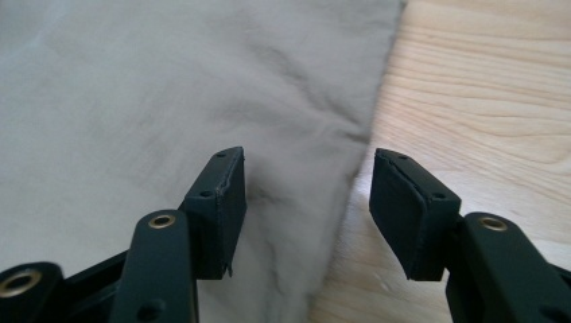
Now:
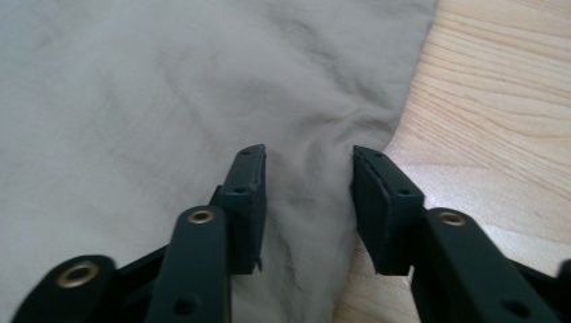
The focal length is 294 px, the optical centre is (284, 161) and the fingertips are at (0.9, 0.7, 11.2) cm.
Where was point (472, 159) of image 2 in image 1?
[446, 163]
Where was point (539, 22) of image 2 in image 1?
[506, 28]
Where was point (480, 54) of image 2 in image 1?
[448, 62]
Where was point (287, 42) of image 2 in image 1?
[263, 66]
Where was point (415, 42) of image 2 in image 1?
[379, 56]
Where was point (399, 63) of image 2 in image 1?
[364, 78]
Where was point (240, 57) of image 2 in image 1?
[221, 83]
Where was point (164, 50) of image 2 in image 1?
[151, 81]
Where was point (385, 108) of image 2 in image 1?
[354, 121]
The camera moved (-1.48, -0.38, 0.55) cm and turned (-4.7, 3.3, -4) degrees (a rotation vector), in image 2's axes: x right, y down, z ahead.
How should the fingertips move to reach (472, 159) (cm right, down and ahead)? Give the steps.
Match in image 1: (446, 163)
Lens distortion: small
Without the rotation = (446, 163) rotated by (4.7, -3.3, 4) degrees = (425, 150)
Parallax in x = 425 - 472 = -47 px
Pixels from centre = 425 - 284 = 141 px
Depth = (focal length * move right - pixels from centre * move ahead) / parallax = (294 * (-1.48) - 141 * 0.55) / (-47) = (-435.12 - 77.55) / (-47) = -512.67 / (-47) = 10.9 cm
Right of the camera = (x - centre x) * depth / focal length = (472 - 284) * 10.9 / 294 = 7.0 cm
Down from the camera = (y - centre y) * depth / focal length = (159 - 161) * 10.9 / 294 = -0.1 cm
Offset = (right, down, depth) - fingertips = (7.0, -0.1, 10.9) - (0.9, 0.7, 11.2) = (6.1, -0.8, -0.3) cm
Between the fingers? no
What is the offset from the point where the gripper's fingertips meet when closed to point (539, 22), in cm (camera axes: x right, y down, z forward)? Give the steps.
Match in image 1: (506, 28)
Lens distortion: small
Without the rotation = (506, 28) rotated by (4.7, -3.3, 4) degrees = (498, 20)
Parallax in x = 498 - 539 = -41 px
Pixels from centre = 498 - 284 = 214 px
Depth = (focal length * move right - pixels from centre * move ahead) / parallax = (294 * (-1.48) - 214 * 0.55) / (-41) = (-435.12 - 117.7) / (-41) = -552.82 / (-41) = 13.5 cm
Right of the camera = (x - centre x) * depth / focal length = (539 - 284) * 13.5 / 294 = 11.7 cm
Down from the camera = (y - centre y) * depth / focal length = (22 - 161) * 13.5 / 294 = -6.4 cm
Offset = (right, down, depth) - fingertips = (11.7, -6.4, 13.5) - (0.9, 0.7, 11.2) = (10.8, -7.1, 2.3) cm
Between the fingers? no
